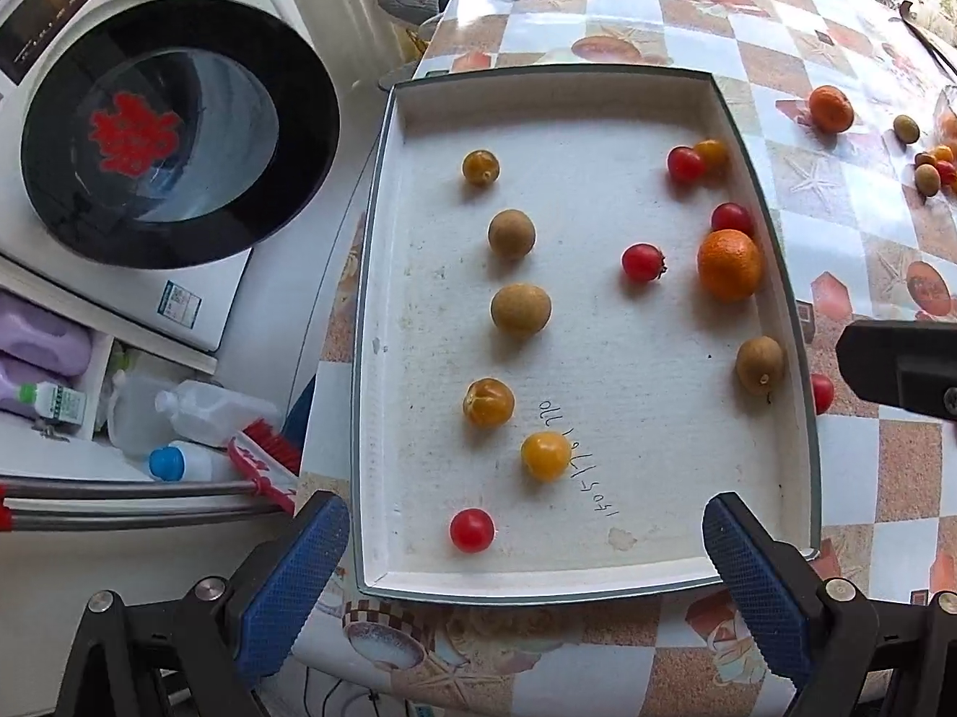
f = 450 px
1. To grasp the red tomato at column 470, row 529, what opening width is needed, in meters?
~0.020m
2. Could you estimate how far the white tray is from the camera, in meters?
~0.212m
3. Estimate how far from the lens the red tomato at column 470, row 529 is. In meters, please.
~0.185m
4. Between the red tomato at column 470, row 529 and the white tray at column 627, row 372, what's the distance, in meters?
~0.104m
